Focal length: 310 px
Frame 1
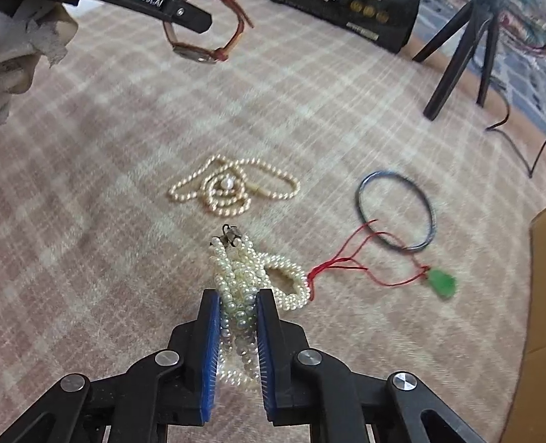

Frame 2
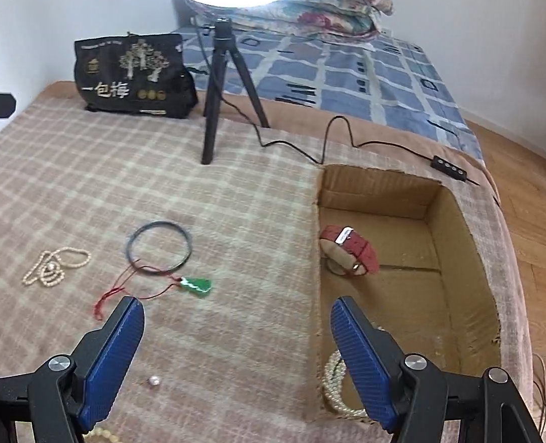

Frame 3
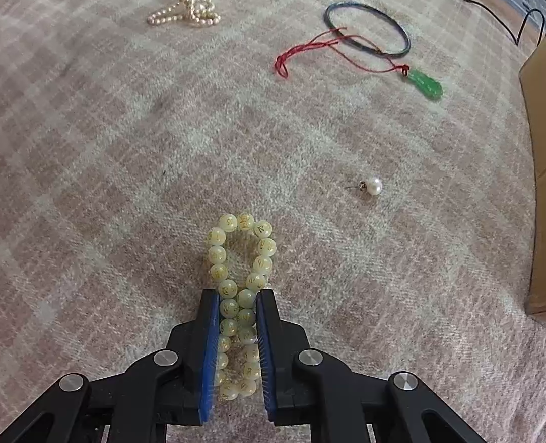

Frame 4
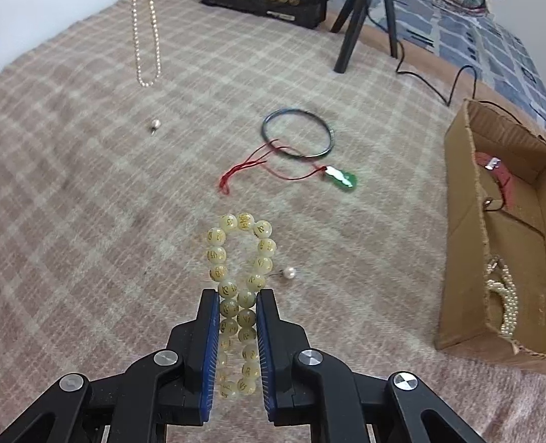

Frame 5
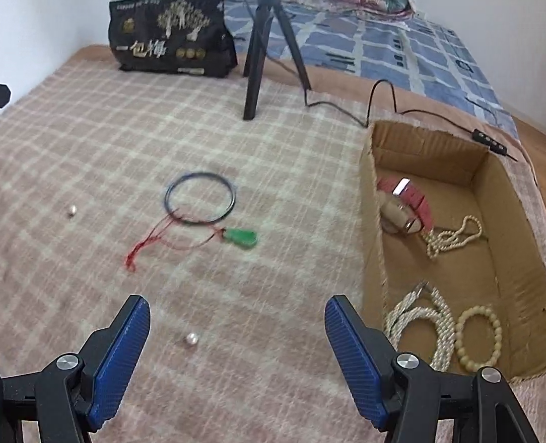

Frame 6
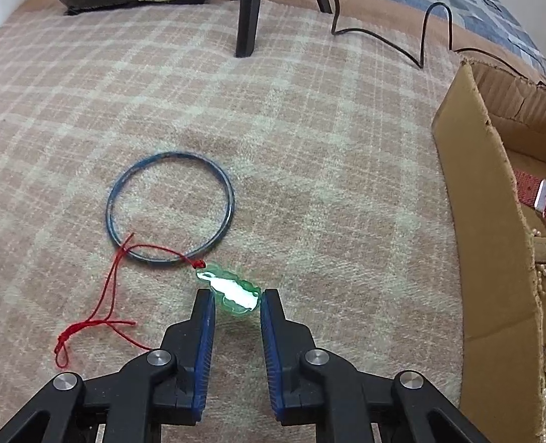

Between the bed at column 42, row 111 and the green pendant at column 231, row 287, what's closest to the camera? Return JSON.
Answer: {"answer": "green pendant"}
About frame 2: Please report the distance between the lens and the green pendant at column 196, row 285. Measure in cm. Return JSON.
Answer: {"answer_cm": 29}
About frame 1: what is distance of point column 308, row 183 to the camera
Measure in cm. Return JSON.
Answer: {"answer_cm": 22}
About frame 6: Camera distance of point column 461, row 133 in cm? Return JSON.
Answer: {"answer_cm": 15}
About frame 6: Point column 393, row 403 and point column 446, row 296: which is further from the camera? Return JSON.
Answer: {"answer": "point column 446, row 296"}
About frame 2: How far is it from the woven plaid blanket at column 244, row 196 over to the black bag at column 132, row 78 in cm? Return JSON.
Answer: {"answer_cm": 30}
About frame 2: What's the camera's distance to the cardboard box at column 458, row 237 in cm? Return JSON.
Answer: {"answer_cm": 30}
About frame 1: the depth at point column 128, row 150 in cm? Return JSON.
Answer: {"answer_cm": 22}
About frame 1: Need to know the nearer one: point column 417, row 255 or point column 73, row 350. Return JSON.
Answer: {"answer": "point column 73, row 350"}
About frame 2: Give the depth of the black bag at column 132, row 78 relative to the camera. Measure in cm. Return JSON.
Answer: {"answer_cm": 45}
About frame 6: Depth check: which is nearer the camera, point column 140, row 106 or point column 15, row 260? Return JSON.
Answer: {"answer": "point column 15, row 260"}
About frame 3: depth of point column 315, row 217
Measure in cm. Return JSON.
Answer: {"answer_cm": 14}
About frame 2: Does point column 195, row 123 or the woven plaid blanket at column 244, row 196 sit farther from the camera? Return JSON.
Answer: {"answer": "point column 195, row 123"}
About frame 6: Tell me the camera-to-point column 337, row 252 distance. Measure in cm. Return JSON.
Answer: {"answer_cm": 15}
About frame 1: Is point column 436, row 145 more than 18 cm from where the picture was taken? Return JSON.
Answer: {"answer": true}
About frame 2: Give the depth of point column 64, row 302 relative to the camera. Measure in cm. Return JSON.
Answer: {"answer_cm": 25}
